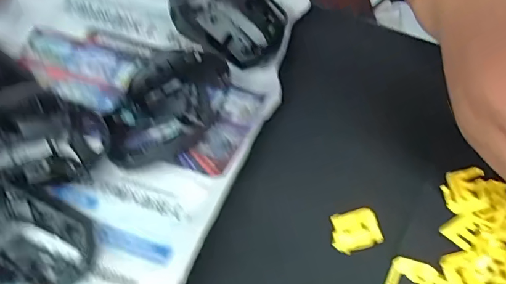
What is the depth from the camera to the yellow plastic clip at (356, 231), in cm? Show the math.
Opposite edges: (331, 239), (379, 223)
Physical span parallel to the image plane: about 3.7 cm
Span in pixels = sqrt((379 - 331)^2 + (239 - 223)^2) = 51 px
Focal length: about 420 px
Depth = focal length * physical span / span in pixels = 420 * 3.7 / 51 = 30.5 cm
